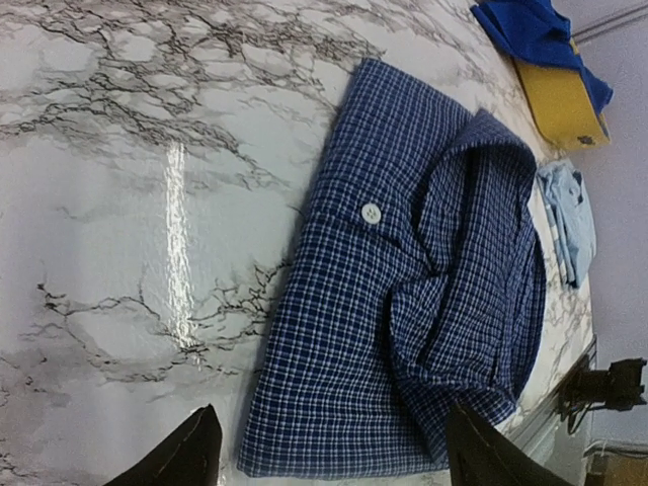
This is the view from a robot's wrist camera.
**Are the camera and point (505,38) separated by more than 300mm? Reply YES or NO.**
YES

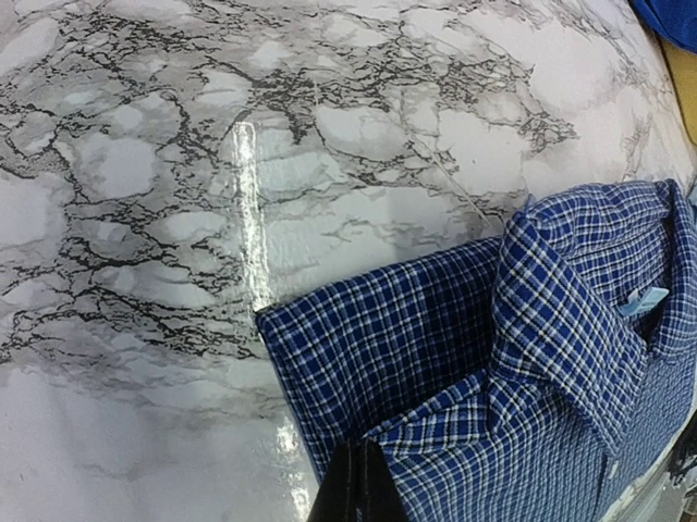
**Are the camera and point (315,195) separated by more than 300mm? Reply YES or NO.**
NO

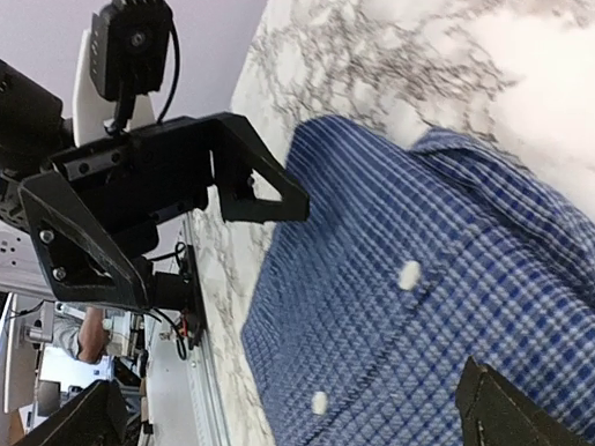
**Are the camera and point (486,120) separated by more than 100mm? Reply YES or NO.**
YES

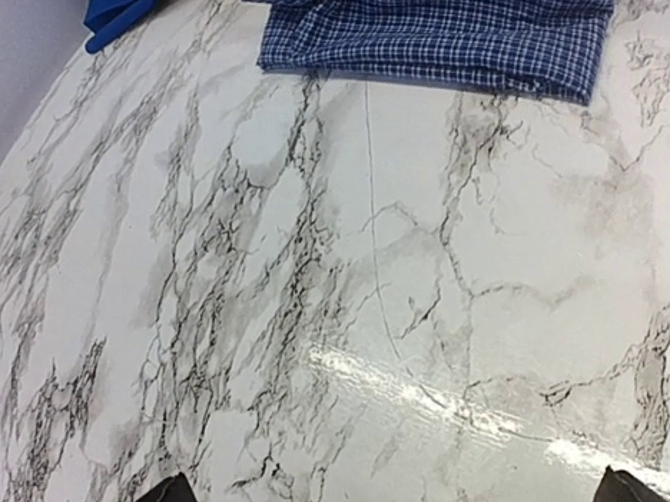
**Are the camera and point (342,323) separated by more than 410mm? Reply YES or NO.**
NO

